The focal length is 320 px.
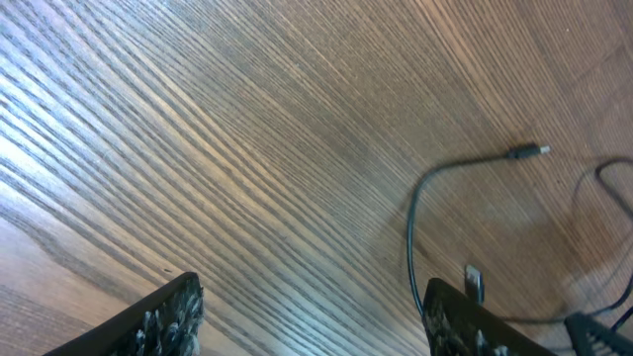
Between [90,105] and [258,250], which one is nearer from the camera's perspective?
[90,105]

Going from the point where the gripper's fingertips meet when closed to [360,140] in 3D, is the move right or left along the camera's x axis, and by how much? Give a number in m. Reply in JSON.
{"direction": "right", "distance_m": 0.027}

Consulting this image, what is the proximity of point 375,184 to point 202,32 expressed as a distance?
0.13 m

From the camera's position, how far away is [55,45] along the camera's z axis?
0.15 metres

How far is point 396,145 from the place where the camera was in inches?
7.95

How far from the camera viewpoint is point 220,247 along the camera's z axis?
199mm

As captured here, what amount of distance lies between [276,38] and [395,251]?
160 millimetres

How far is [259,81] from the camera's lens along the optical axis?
171 millimetres

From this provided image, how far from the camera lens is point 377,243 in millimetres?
224

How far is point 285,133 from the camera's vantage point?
18.3cm

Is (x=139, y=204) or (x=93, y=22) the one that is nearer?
(x=93, y=22)

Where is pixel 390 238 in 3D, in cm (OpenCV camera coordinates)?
(5.1, 4.2, 22.5)

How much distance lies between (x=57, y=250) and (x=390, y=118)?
20.5 centimetres

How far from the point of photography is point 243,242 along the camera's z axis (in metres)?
0.20

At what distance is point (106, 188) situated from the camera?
17.2 centimetres

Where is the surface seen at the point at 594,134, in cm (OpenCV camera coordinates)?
(20.6, -3.3, 23.5)

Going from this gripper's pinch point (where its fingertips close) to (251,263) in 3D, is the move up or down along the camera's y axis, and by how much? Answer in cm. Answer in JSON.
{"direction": "down", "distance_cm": 2.1}

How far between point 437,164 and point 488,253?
95 millimetres

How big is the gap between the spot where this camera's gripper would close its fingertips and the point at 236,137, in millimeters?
110

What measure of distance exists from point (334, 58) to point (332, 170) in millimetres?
65

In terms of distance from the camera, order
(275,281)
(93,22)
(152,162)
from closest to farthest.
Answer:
(93,22) → (152,162) → (275,281)

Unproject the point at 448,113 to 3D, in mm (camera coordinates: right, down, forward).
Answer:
(83, -42, 202)

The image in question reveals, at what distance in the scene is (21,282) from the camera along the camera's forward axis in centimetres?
17.9

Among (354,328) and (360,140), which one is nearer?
(360,140)

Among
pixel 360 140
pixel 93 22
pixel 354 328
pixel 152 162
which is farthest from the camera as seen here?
pixel 354 328

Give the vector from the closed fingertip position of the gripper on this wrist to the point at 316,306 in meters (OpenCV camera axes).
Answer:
(0.001, 0.058, 0.136)

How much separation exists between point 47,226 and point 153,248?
0.05 metres
